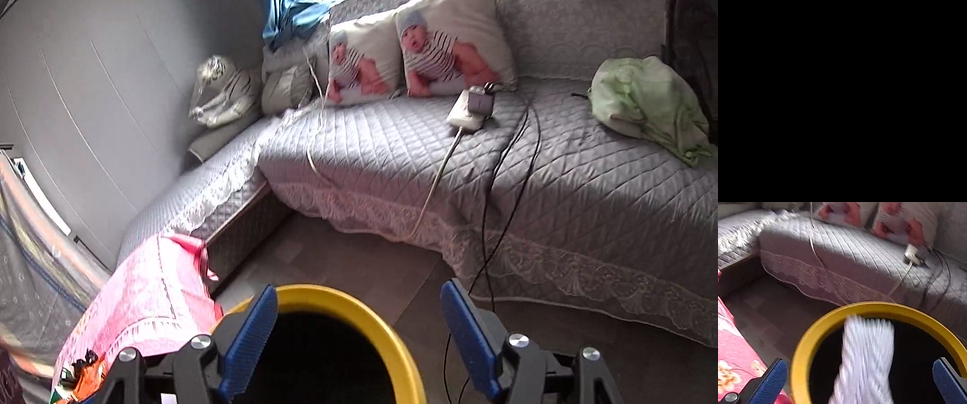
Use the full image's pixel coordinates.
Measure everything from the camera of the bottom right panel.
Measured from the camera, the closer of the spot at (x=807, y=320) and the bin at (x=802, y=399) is the bin at (x=802, y=399).
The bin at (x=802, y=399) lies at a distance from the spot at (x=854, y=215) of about 108.9 centimeters.
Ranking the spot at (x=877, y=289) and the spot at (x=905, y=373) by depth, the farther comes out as the spot at (x=877, y=289).
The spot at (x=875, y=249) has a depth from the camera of 81.0 centimeters.
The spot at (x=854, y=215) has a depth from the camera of 104.0 centimeters.
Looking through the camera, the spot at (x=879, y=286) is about 67.4 centimeters away.
